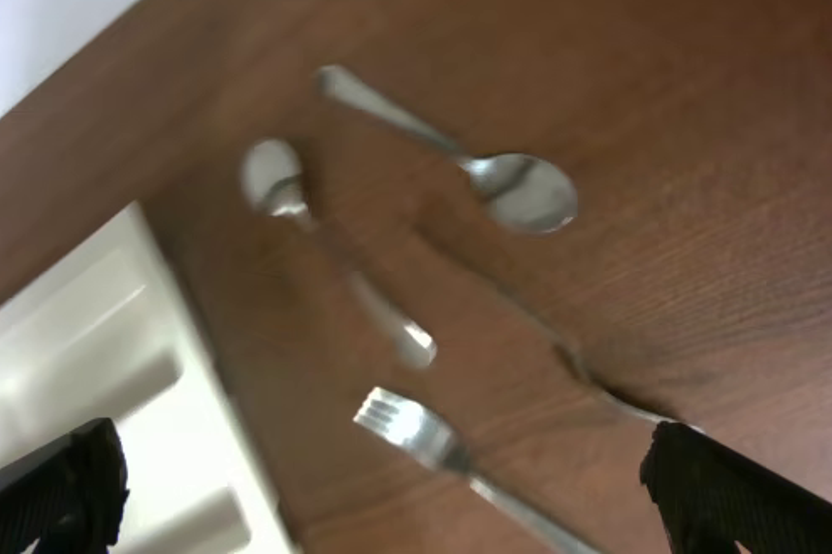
Q: What is the projected distance from the fingertips to the fork along the approach direction? I need it in cm. Answer in JSON.
A: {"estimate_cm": 18.5}
Q: How far to go forward till I'm level with the spoon at (272,182)? I need it in cm. Answer in JSON.
A: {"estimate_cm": 27.3}
Q: Need to know: does aligning with the spoon at (272,182) require a leftward move of the jaws? Answer in JSON.
A: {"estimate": true}
